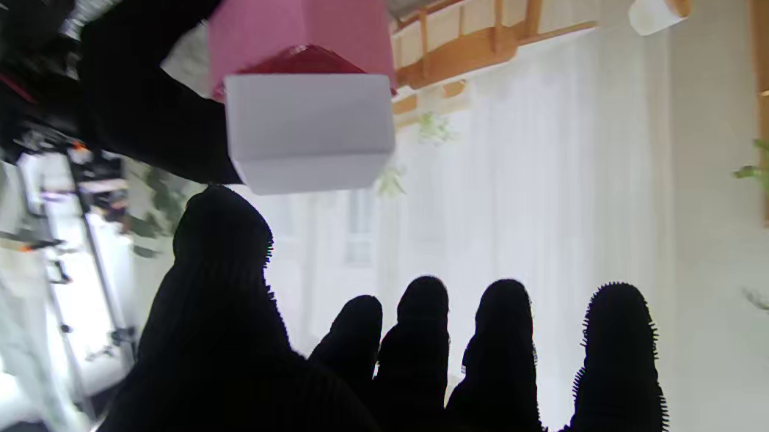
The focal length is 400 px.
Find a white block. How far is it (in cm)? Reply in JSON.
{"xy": [310, 122], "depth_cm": 14.9}
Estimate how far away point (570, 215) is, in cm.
44.3
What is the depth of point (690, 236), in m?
0.370
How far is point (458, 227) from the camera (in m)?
0.538
